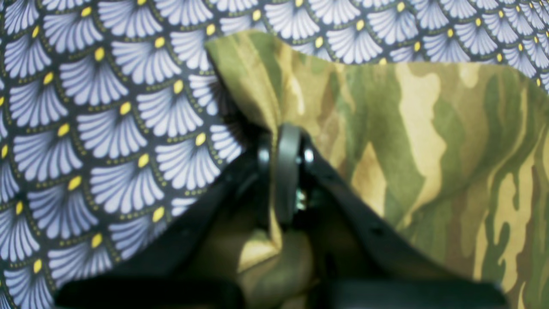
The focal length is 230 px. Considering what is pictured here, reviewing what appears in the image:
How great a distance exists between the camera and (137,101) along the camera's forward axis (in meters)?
0.12

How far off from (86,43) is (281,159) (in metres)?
0.12

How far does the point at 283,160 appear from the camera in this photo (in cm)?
9.8

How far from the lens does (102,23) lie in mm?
118

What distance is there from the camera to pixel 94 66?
0.379 feet

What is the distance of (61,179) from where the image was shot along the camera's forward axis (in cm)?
10.7

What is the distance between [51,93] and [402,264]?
162mm

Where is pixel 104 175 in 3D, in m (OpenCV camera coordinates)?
(-0.082, 0.009, 0.108)

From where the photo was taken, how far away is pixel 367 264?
0.06m

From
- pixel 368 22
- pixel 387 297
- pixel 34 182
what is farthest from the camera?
pixel 368 22

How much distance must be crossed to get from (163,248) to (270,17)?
0.13 meters

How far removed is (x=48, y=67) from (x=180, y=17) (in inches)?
2.77

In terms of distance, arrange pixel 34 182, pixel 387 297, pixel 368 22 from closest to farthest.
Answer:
pixel 387 297, pixel 34 182, pixel 368 22

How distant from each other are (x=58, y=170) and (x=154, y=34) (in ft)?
0.27

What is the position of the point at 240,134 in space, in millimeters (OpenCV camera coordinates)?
(-20, -12, 122)

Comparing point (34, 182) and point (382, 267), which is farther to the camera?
point (34, 182)

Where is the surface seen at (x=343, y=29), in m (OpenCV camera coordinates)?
(0.041, -0.079, 0.145)

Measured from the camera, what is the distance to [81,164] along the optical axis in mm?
108

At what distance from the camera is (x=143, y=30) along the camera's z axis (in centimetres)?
12.1

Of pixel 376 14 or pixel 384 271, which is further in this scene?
pixel 376 14

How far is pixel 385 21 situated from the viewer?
0.487ft

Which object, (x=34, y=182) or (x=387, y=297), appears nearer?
(x=387, y=297)
